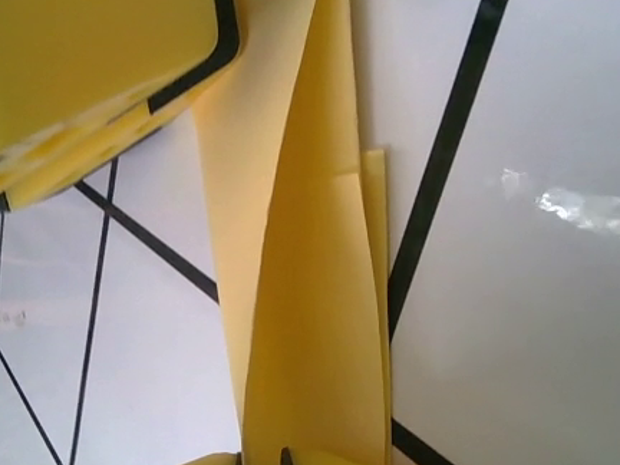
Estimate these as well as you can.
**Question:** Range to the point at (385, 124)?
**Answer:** It's roughly 8.9 centimetres from the lens.

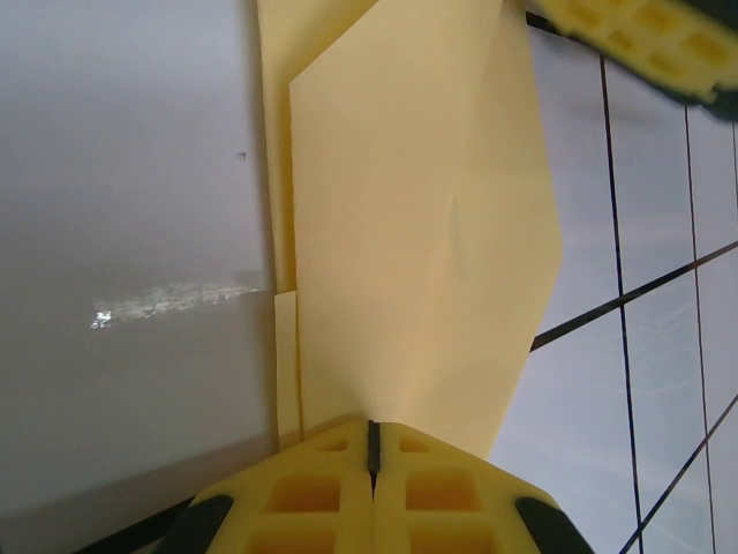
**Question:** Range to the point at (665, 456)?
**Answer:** It's roughly 21.4 centimetres from the lens.

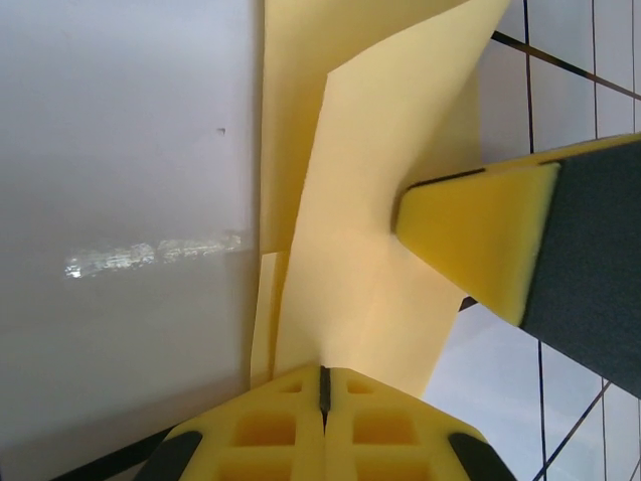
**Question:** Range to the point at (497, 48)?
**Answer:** It's roughly 15.8 centimetres from the lens.

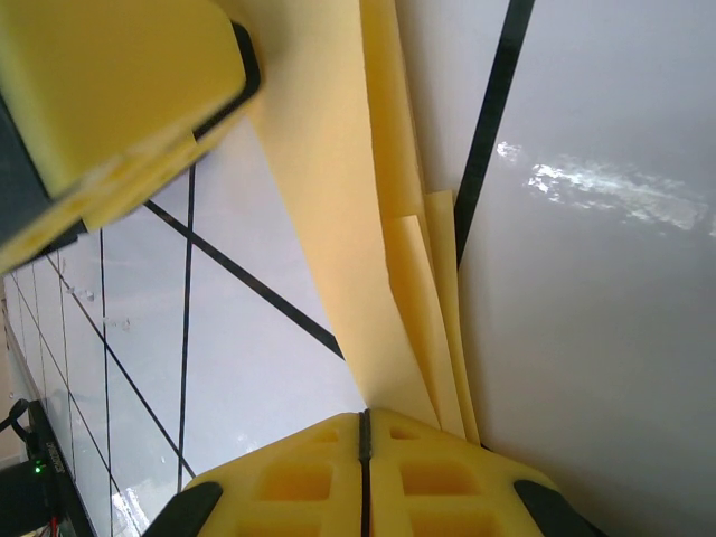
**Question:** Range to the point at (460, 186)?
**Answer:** It's roughly 7.4 centimetres from the lens.

